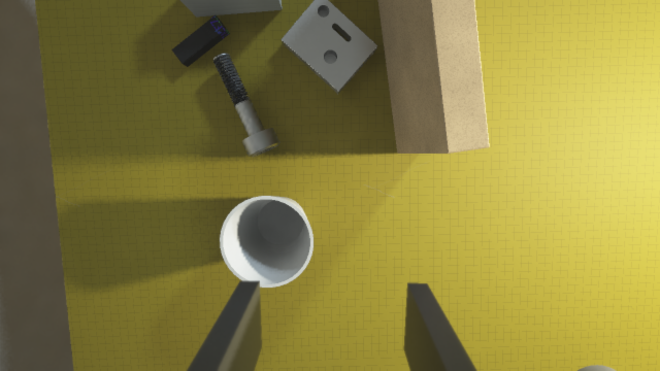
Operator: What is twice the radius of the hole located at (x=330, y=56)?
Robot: approximately 1.5 centimeters
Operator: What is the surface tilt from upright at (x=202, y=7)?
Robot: approximately 0 degrees
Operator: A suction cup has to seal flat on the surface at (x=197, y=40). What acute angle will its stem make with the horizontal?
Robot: approximately 90 degrees
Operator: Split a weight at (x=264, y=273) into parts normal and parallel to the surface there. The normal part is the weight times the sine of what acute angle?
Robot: approximately 8 degrees
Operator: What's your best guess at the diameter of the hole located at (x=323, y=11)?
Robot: approximately 1.3 centimeters
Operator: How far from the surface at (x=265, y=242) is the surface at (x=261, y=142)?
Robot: approximately 11.8 centimeters
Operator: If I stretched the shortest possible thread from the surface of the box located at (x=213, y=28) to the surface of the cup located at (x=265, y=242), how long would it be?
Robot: approximately 17.4 centimeters
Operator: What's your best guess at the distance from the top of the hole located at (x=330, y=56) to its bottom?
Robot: approximately 1.4 centimeters
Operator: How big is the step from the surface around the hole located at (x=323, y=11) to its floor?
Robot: approximately 1.2 centimeters
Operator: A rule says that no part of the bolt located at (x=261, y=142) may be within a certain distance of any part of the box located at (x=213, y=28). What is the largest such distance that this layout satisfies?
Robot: approximately 2.0 centimeters
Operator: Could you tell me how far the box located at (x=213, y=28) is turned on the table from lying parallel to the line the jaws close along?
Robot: approximately 37 degrees
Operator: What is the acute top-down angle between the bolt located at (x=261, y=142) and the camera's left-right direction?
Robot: approximately 66 degrees
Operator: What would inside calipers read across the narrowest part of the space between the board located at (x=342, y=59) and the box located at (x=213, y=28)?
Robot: approximately 6.1 centimeters
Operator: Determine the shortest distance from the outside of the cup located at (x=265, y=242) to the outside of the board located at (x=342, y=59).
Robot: approximately 13.1 centimeters
